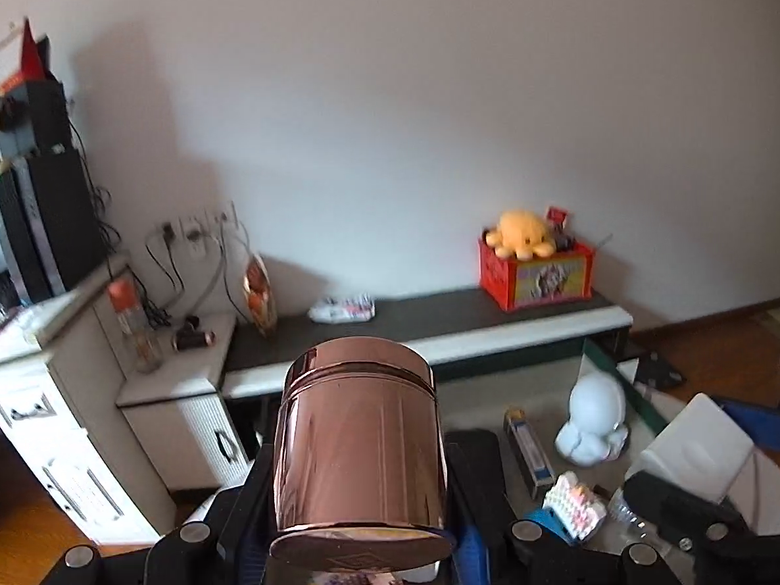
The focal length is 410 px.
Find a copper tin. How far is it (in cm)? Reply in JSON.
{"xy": [360, 467], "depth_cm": 8.4}
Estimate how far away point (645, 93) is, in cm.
99.4
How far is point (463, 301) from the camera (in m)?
1.211
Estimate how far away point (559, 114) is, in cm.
104.4
